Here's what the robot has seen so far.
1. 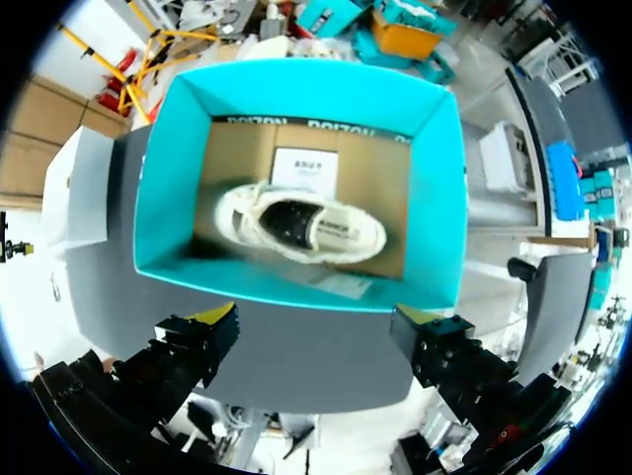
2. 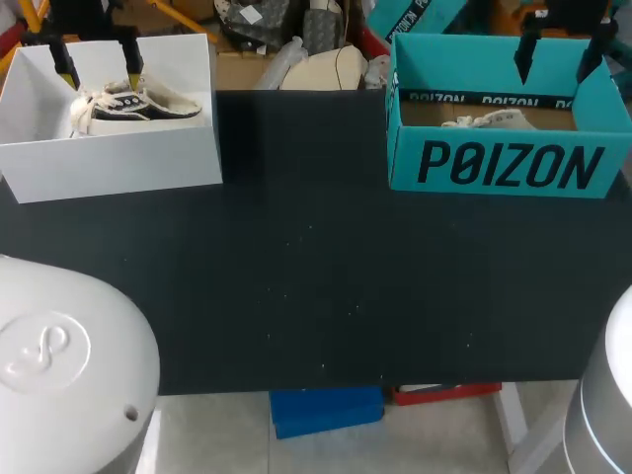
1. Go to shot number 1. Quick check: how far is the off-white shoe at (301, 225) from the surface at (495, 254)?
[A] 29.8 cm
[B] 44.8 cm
[B] 44.8 cm
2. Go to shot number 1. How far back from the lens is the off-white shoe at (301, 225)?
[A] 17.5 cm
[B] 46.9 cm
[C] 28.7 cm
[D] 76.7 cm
[C] 28.7 cm
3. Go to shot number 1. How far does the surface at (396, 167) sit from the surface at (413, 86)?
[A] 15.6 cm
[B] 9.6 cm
[A] 15.6 cm
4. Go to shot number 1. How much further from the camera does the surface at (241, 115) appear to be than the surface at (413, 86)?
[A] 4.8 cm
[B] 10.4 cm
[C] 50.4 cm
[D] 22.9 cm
[B] 10.4 cm
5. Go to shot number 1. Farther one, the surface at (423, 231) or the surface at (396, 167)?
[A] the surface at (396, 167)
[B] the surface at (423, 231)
[A] the surface at (396, 167)
